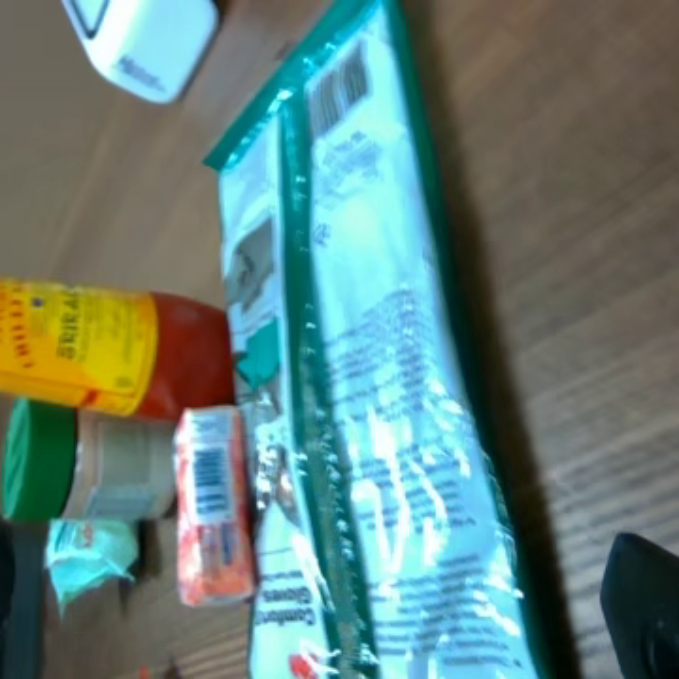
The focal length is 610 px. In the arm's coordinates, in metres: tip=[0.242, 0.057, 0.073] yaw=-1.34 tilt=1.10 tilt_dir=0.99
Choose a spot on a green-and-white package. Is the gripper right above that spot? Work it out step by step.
Green-and-white package: pixel (393, 596)
Where the gripper would land: (601, 546)
Gap right in the image ≈ -0.056 m
Gap up in the image ≈ -0.017 m
Image right, in the arm's axes = (cos(yaw), sin(yaw)) = (cos(-1.34), sin(-1.34)) = (0.229, -0.973)
Image up, in the arm's axes = (-sin(yaw), cos(yaw)) = (0.973, 0.229)
Move = gap right × image right + gap up × image up = -0.056 × (0.229, -0.973) + (-0.017) × (0.973, 0.229) = (-0.029, 0.051) m
Target = tip + move = (0.242, 0.057) + (-0.029, 0.051) = (0.213, 0.108) m
Distance to move = √((-0.029)² + 0.051²) = 0.059 m
Lined up (within 0.02 m)? 0.059 ≥ 0.02, so no
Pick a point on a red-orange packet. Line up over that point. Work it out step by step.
Red-orange packet: pixel (215, 563)
Where the gripper would land: (601, 546)
Gap right in the image ≈ -0.131 m
Gap up in the image ≈ -0.011 m
Image right, in the arm's axes = (cos(yaw), sin(yaw)) = (cos(-1.34), sin(-1.34)) = (0.229, -0.973)
Image up, in the arm's axes = (-sin(yaw), cos(yaw)) = (0.973, 0.229)
Move = gap right × image right + gap up × image up = -0.131 × (0.229, -0.973) + (-0.011) × (0.973, 0.229) = (-0.041, 0.125) m
Target = tip + move = (0.242, 0.057) + (-0.041, 0.125) = (0.201, 0.182) m
Distance to move = √((-0.041)² + 0.125²) = 0.132 m
Already lined up (within 0.02 m)? 0.132 ≥ 0.02, so no
